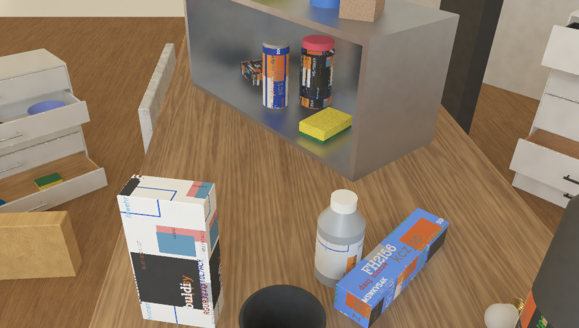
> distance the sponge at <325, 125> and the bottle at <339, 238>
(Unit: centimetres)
About 35.6 cm.
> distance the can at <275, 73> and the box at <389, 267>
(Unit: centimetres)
About 49.3 cm.
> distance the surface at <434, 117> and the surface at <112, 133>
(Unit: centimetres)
About 221.4 cm.
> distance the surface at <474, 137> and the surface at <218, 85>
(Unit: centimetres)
About 207.7 cm.
